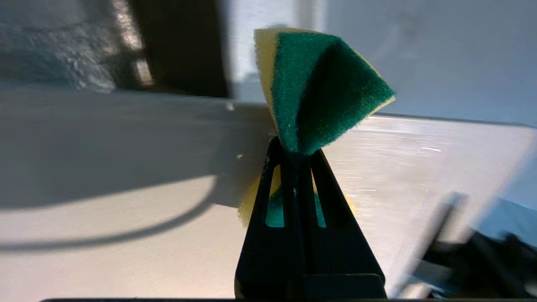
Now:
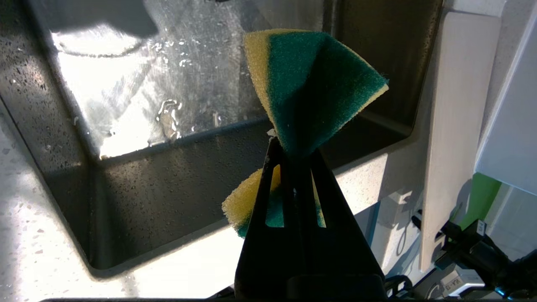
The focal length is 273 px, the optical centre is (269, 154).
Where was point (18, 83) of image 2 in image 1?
out of view
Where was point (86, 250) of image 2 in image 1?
out of view
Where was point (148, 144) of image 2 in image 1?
out of view
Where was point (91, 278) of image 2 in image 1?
out of view
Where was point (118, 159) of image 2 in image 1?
out of view
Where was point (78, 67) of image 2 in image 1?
out of view
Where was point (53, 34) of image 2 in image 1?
out of view
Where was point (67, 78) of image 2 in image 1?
out of view
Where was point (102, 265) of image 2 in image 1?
out of view
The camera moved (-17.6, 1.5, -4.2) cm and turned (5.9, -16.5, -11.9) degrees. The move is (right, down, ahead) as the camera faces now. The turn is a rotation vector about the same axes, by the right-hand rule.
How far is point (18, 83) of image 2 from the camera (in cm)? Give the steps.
Match in image 1: out of view, so can't triangulate
Depth by eye ≈ 21.5 cm
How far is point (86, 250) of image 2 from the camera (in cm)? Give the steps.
Match in image 1: out of view, so can't triangulate
Depth by eye ≈ 24.8 cm
